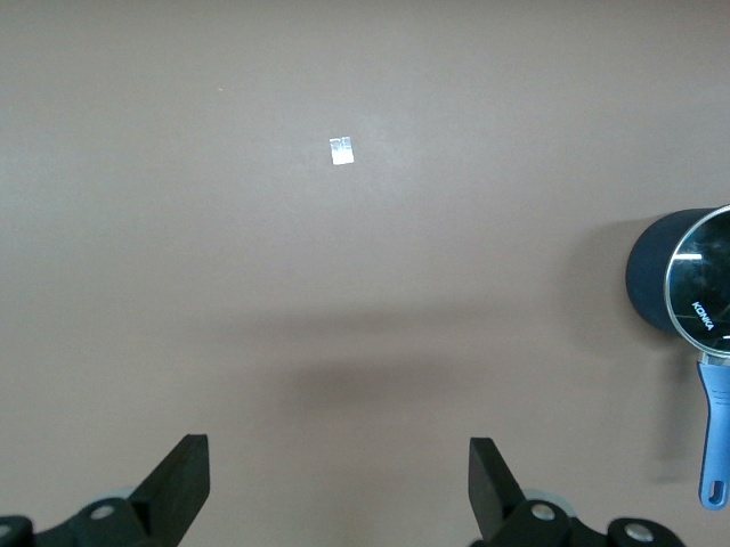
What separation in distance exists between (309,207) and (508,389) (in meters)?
0.343

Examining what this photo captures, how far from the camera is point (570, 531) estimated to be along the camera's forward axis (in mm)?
99

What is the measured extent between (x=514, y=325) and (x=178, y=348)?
0.430 metres

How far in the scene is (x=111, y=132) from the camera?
1.736ft

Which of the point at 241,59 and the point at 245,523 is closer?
the point at 241,59

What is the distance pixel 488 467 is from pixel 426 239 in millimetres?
434

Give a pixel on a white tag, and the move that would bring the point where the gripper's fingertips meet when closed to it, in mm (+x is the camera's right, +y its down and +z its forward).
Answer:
(340,152), offset (-24, -215, 369)

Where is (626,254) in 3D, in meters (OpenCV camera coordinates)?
(0.324, -0.030, 0.551)

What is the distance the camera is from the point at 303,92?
525mm

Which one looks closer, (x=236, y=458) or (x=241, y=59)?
(x=241, y=59)

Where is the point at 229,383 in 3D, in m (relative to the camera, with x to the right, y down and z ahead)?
(-0.179, 0.135, 0.568)

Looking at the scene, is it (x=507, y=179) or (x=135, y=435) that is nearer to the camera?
(x=507, y=179)

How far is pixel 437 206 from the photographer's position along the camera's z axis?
1.779ft

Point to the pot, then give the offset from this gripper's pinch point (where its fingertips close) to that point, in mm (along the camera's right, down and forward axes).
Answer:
[653, 286], offset (332, -53, 331)

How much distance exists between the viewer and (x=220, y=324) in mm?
558

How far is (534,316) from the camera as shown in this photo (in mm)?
560

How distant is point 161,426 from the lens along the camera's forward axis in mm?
574

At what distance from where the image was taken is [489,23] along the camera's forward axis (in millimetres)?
516

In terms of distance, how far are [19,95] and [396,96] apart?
0.448 m
